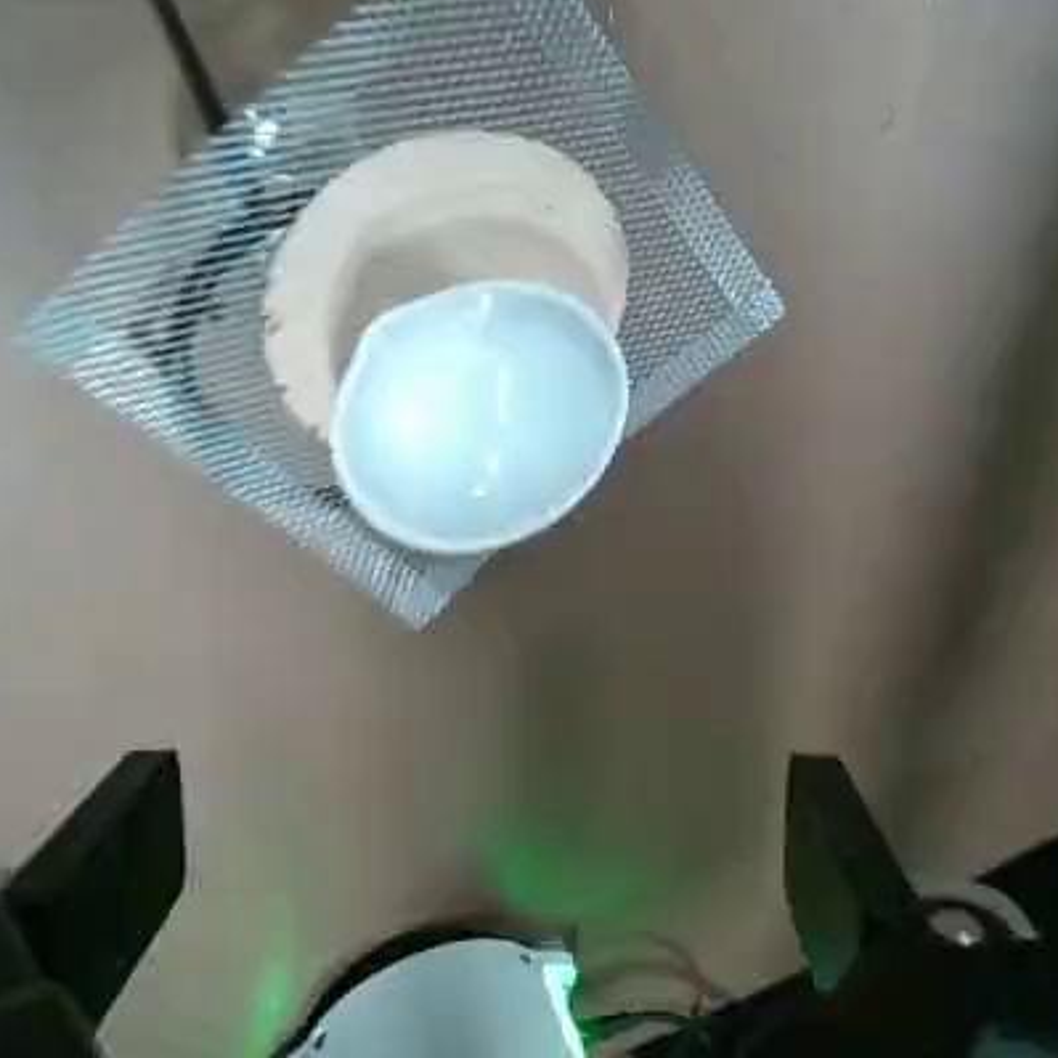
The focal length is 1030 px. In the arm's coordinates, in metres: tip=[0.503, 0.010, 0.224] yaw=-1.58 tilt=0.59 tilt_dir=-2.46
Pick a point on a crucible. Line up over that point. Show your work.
Crucible: at (481, 412)
Going straight down, the gripper lands at: (366, 500)
Gap right in the image ~ 0.026 m
Gap up in the image ~ 0.016 m
Image right, in the arm's axes = (cos(yaw), sin(yaw)) = (cos(-1.58), sin(-1.58)) = (-0.009, -1.000)
Image up, in the arm's axes = (-sin(yaw), cos(yaw)) = (1.000, -0.009)
Move = gap right * image right + gap up * image up = 0.026 * (-0.009, -1.000) + 0.016 * (1.000, -0.009) = (0.016, -0.026) m
New position = tip + move = (0.503, 0.010) + (0.016, -0.026) = (0.519, -0.016) m
Length of the move = sqrt(0.016**2 + (-0.026)**2) = 0.031 m
Already lined up (within 0.02 m)? 0.031 >= 0.02, so no
